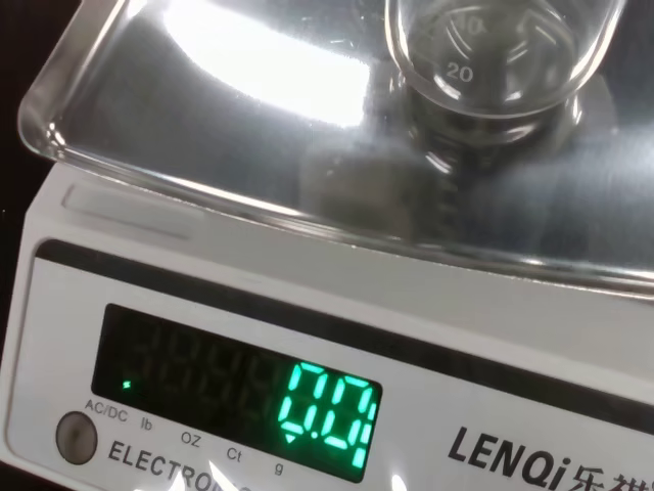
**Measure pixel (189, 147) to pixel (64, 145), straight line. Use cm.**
3.0 centimeters

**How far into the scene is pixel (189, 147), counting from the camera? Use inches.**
6.2 inches

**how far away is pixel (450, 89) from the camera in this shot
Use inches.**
6.2 inches

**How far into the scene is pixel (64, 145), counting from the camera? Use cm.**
15.4 centimeters

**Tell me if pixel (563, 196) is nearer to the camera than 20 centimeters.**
Yep

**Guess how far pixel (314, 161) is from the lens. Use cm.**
15.3 centimeters

